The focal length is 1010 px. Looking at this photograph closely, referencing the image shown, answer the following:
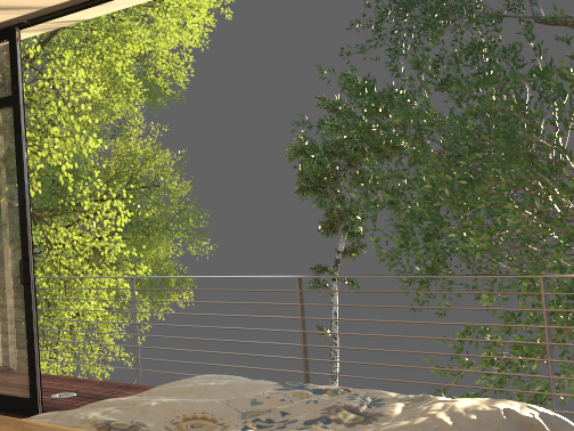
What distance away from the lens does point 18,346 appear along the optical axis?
6.51 m

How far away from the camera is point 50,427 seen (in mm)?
1275

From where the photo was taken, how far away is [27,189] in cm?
637

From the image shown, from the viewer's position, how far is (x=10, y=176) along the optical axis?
6.47 meters

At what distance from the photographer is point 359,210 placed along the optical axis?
2470 cm

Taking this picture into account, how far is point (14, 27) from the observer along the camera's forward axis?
6.35m

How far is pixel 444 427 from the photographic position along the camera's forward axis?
2747 mm

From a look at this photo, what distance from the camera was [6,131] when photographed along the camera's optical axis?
6.49 meters

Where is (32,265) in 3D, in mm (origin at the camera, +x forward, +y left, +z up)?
(6380, 1619, -312)

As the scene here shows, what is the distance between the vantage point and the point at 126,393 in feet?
22.8

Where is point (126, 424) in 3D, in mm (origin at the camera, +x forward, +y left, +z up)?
(3050, 481, -622)
